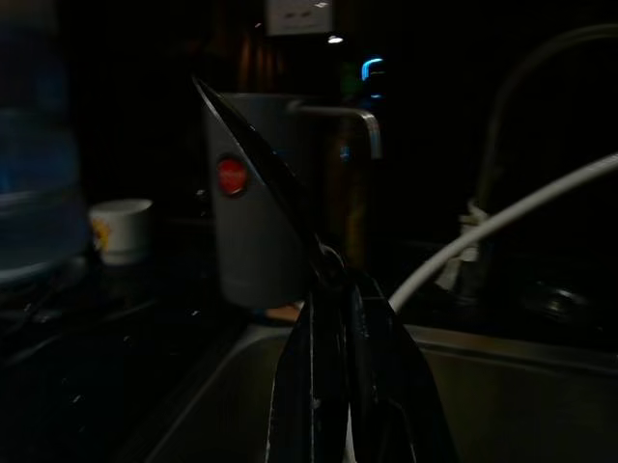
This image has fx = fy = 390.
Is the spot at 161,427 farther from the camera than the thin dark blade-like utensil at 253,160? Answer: Yes.
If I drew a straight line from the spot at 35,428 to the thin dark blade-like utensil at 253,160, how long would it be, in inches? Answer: 13.2 inches.
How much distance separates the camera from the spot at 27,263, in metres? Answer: 0.500 metres.
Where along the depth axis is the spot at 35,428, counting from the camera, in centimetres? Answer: 30.2 centimetres.
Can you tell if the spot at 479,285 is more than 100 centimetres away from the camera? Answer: No.
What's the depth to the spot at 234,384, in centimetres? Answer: 38.6 centimetres.
